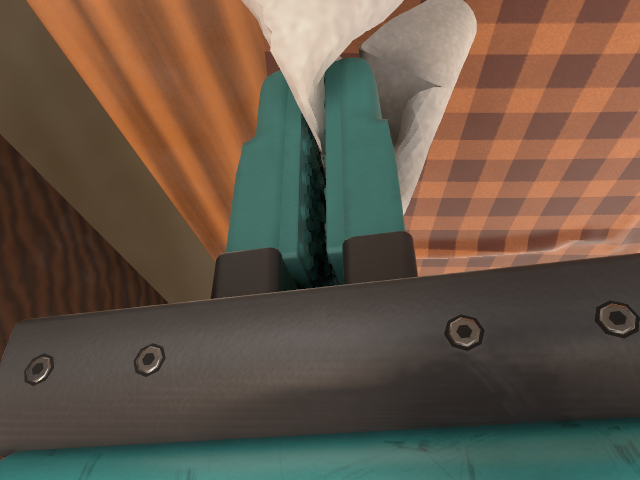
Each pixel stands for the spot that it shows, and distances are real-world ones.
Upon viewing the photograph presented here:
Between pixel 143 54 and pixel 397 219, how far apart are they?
30.6 cm

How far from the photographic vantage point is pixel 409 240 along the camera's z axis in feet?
0.258

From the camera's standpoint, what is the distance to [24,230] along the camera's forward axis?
0.484m

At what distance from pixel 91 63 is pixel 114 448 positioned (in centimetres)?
33.4

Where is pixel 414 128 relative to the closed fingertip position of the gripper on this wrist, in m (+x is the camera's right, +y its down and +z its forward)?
(0.025, -0.003, 0.019)

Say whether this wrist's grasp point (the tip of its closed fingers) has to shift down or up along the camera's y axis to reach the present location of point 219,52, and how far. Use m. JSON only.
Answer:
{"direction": "up", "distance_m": 0.095}

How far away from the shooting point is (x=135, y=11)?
1.005 ft

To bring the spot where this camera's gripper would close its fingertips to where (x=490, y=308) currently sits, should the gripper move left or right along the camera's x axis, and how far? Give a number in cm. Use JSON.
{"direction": "right", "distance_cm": 1.9}

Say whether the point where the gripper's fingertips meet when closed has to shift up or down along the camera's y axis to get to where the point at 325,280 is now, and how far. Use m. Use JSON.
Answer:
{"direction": "down", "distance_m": 0.038}

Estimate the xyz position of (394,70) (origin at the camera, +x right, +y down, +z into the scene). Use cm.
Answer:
(2.6, -5.8, 17.0)

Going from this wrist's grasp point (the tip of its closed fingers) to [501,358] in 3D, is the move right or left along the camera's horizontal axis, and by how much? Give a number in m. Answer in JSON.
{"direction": "right", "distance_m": 0.019}

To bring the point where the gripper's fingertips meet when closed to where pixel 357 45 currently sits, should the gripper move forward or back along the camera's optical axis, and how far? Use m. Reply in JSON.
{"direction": "forward", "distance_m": 0.197}

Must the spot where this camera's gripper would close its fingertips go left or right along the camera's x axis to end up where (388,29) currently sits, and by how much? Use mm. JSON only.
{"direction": "right", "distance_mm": 24}

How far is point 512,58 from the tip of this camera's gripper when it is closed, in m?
0.258

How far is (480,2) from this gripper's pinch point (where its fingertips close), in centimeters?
22.9

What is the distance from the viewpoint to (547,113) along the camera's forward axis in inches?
14.64

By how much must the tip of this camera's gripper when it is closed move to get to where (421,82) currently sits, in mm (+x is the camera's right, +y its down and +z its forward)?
(31, -23, 37)

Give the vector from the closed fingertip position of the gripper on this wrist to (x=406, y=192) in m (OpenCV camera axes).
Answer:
(0.022, 0.016, 0.015)

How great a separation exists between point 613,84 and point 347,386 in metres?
0.376

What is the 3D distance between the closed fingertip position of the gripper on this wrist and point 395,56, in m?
0.077
